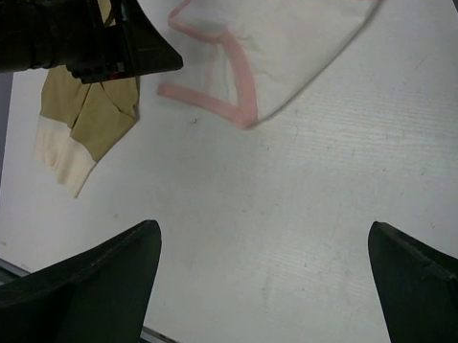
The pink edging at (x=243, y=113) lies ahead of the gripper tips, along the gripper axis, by 27 cm.
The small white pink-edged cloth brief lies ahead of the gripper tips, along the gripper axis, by 34 cm.
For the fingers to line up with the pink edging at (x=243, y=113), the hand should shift 2 cm to the left.
